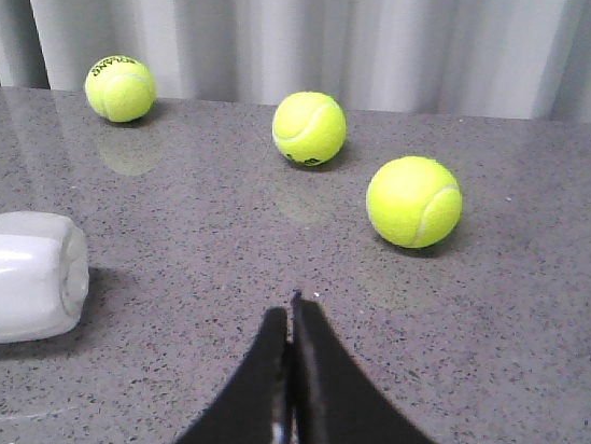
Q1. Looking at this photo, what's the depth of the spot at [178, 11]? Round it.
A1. 55 cm

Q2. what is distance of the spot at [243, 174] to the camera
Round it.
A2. 48 cm

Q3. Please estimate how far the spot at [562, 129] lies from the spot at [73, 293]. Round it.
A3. 51 cm

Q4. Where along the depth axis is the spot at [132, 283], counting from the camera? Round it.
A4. 36 cm

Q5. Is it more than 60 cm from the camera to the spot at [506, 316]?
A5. No

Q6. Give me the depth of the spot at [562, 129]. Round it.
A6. 57 cm

